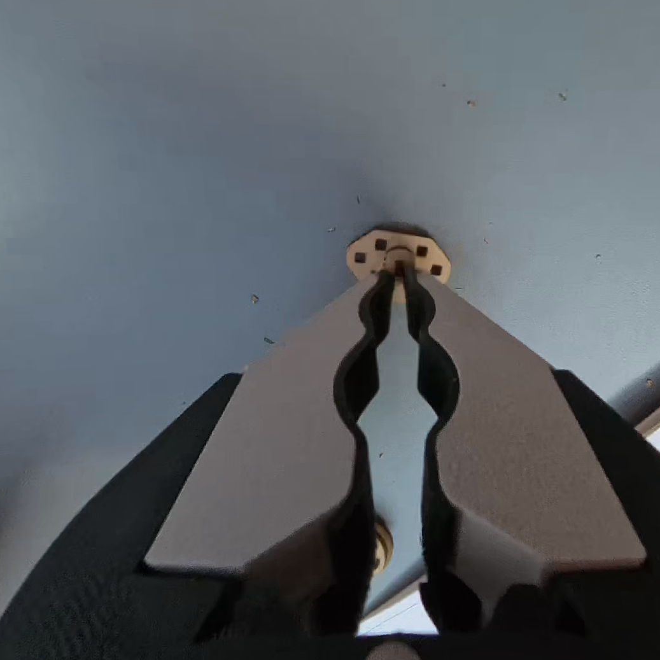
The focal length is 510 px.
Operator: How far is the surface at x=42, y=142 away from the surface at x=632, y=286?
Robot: 18.7 cm
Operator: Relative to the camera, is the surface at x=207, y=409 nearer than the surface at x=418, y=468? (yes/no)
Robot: Yes
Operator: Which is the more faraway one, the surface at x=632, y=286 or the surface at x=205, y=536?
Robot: The surface at x=632, y=286
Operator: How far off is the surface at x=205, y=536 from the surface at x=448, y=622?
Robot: 16.1 cm
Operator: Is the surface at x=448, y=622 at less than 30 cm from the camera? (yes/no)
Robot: Yes
